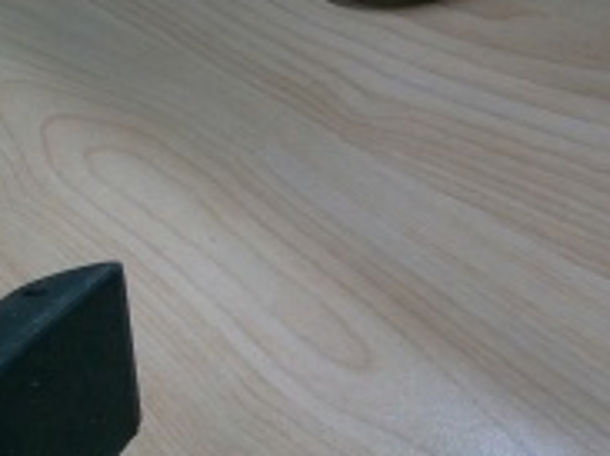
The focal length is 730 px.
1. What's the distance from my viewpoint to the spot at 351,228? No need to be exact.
About 9 inches from the camera.
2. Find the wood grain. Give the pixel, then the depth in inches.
378,271, 8 inches
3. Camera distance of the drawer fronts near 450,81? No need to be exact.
This photo doesn't show any drawer fronts.
